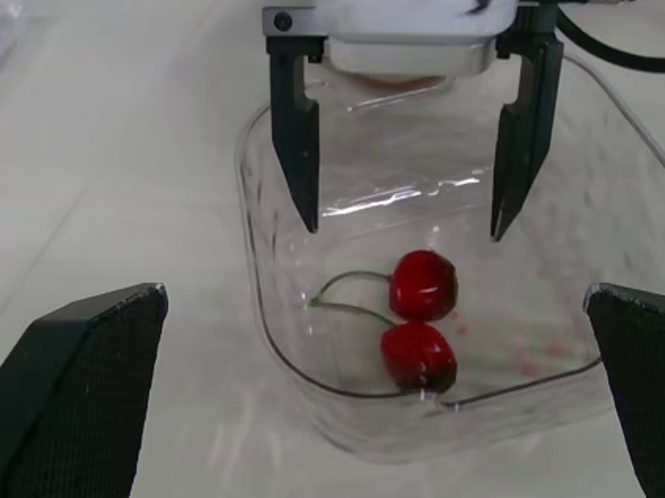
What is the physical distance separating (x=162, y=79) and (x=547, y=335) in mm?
303

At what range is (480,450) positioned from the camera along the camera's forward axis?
0.731ft

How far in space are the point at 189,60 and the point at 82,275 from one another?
187 millimetres

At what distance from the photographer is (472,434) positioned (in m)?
0.225

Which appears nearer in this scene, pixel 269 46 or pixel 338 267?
pixel 269 46

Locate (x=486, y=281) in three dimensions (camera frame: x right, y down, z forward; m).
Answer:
(0.067, 0.014, 0.270)

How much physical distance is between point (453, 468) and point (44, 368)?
184 millimetres

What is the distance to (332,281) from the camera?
282 mm

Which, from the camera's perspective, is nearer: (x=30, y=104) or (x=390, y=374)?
(x=390, y=374)

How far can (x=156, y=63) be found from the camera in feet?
1.414

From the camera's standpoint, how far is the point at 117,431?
0.250 feet

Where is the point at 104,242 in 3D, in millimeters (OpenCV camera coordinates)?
(-120, -3, 325)

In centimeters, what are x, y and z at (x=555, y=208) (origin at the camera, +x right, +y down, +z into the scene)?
(10.3, -1.9, 28.8)

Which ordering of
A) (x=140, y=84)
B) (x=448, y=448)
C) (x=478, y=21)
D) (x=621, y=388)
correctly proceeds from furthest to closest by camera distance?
(x=140, y=84)
(x=448, y=448)
(x=478, y=21)
(x=621, y=388)

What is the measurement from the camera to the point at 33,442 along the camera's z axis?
2.28 inches

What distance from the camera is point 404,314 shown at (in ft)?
0.875

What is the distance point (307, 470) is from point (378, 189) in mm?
147

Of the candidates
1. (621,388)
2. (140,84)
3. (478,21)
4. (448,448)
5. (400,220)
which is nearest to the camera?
(621,388)

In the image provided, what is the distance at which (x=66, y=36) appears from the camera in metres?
0.474

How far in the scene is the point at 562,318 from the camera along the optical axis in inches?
9.89

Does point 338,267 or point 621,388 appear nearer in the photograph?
point 621,388

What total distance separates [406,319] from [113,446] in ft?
0.659

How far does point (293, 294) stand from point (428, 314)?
61mm
